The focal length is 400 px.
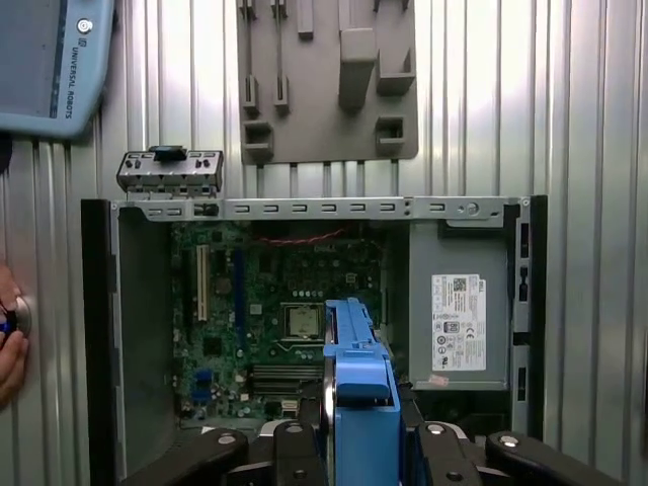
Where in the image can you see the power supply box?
(456, 315)

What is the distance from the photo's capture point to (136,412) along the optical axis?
1.177ft

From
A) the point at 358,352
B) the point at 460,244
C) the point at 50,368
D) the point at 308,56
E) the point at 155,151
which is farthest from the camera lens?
the point at 50,368

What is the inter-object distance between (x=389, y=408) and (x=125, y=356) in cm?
27.4

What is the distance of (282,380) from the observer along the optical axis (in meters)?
0.47

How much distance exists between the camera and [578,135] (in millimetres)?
459

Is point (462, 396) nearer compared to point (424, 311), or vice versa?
point (424, 311)

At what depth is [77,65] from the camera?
1.451ft

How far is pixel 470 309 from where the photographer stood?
0.32 meters

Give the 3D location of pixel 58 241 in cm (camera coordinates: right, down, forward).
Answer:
(-33.0, -0.8, 49.2)

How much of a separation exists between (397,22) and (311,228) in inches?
10.07

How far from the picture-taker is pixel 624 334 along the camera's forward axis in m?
0.47

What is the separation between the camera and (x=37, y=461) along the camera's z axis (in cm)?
50.4

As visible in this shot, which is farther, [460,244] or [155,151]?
[155,151]

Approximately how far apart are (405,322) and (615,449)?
353 millimetres

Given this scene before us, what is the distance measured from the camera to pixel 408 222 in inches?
12.64

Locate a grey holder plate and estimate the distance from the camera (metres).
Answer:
[324, 82], 0.461 metres

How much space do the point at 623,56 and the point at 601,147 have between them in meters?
0.10

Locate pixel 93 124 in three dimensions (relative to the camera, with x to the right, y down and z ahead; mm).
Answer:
(-279, -150, 481)
